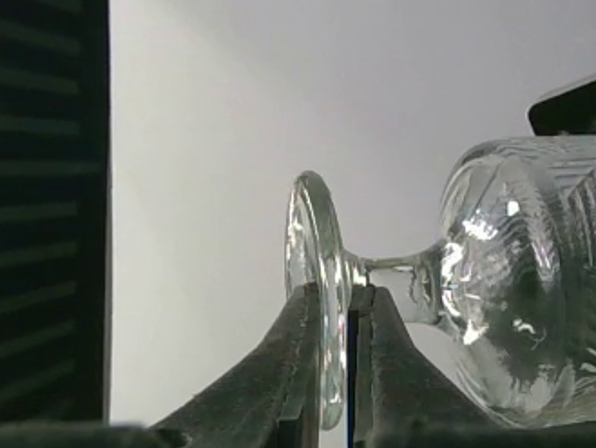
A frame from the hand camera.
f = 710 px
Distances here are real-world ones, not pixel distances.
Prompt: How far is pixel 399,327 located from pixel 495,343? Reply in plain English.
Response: approx 1.7 inches

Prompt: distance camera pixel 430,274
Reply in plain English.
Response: It's roughly 6.2 inches from the lens.

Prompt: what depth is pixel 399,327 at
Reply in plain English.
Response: Roughly 4.5 inches from the viewpoint.

